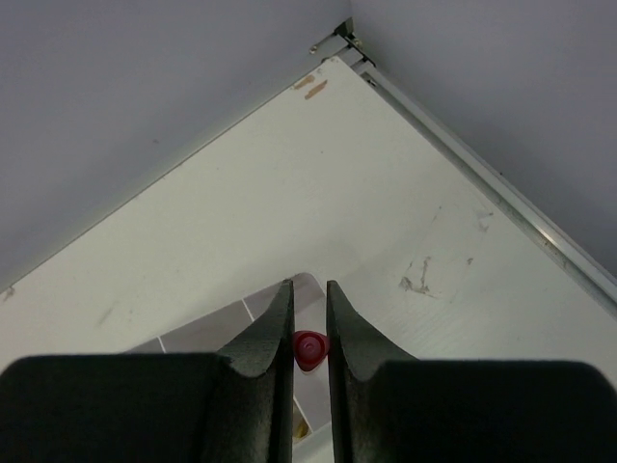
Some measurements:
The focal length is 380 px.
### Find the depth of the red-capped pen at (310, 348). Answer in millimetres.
122 millimetres from the camera.

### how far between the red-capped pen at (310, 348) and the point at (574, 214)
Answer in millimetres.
Looks like 288 millimetres.

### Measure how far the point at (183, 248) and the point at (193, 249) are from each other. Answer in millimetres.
Roughly 11 millimetres.

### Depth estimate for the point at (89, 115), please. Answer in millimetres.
It's roughly 359 millimetres from the lens.

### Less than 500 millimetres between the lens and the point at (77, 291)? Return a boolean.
true

